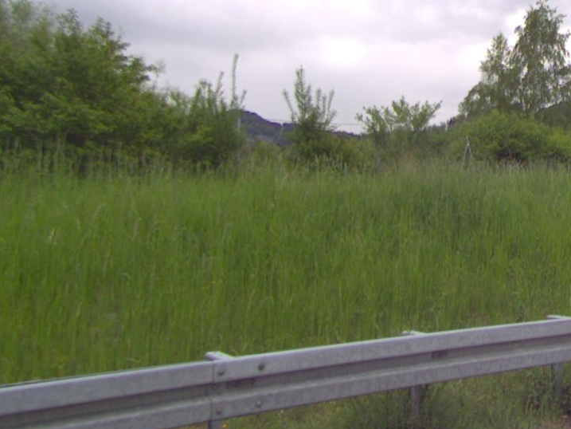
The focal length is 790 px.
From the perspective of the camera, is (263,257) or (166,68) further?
(166,68)

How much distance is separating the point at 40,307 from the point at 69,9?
7380 millimetres

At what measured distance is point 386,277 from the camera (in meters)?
8.57

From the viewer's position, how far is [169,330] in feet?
22.6

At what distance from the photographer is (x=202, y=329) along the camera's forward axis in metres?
6.78

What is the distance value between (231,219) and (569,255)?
4048 mm

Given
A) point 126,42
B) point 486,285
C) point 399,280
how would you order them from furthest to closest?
point 126,42
point 486,285
point 399,280

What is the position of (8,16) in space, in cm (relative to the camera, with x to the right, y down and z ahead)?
(-464, -330, 1506)

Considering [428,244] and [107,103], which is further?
[107,103]

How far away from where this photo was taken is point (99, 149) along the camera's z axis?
45.5ft

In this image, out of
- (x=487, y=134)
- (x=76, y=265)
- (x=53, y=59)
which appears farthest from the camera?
(x=487, y=134)

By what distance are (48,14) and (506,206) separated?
10311 millimetres

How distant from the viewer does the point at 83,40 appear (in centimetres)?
1401

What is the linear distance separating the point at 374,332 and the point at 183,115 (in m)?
9.74

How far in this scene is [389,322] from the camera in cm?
766

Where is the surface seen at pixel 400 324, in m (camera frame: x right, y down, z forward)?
(1.11, 1.02, 7.61)

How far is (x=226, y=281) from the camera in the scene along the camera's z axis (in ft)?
25.4

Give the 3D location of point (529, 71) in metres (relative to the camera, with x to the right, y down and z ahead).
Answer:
(13.43, -7.66, 42.08)

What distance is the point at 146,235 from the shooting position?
815 centimetres

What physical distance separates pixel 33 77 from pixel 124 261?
714 centimetres

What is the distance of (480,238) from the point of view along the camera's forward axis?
374 inches

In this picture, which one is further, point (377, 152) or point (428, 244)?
point (377, 152)

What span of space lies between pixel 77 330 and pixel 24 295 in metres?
0.50
